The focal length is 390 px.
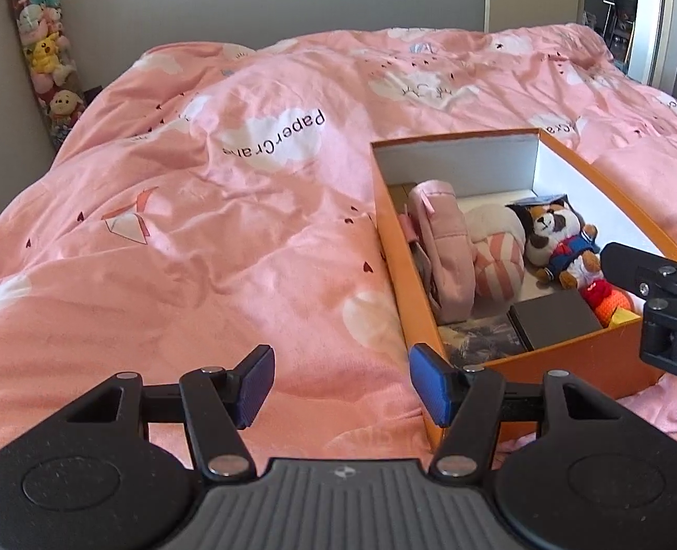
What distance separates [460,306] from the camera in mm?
306

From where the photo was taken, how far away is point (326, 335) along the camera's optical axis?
0.334 metres

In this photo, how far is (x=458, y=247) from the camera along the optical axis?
1.015 feet

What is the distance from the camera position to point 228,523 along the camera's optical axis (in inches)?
1.86

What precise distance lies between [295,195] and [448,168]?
0.204 m

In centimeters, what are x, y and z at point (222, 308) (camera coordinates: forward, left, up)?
(37.0, 11.4, -3.4)

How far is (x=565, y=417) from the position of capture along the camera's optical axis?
0.225 ft

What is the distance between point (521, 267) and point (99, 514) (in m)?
0.341

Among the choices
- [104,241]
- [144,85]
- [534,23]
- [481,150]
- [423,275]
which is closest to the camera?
[423,275]

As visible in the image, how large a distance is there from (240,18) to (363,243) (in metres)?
1.871

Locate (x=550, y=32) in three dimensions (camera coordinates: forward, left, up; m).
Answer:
(0.966, -0.706, 0.805)

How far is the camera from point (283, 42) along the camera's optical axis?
1.087 metres

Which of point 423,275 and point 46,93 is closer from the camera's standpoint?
point 423,275

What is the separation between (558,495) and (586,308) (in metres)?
0.305

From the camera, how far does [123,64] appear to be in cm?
165.4

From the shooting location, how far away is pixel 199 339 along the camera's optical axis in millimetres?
341

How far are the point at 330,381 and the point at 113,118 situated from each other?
726 mm

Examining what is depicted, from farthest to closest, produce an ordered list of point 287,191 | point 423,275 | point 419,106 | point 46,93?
point 46,93
point 419,106
point 287,191
point 423,275

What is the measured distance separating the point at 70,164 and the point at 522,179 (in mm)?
687

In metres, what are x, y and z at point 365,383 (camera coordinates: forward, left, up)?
(0.309, -0.022, -0.089)

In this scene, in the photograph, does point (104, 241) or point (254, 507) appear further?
point (104, 241)

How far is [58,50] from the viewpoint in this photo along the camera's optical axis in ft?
4.415

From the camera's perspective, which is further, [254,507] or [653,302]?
[653,302]
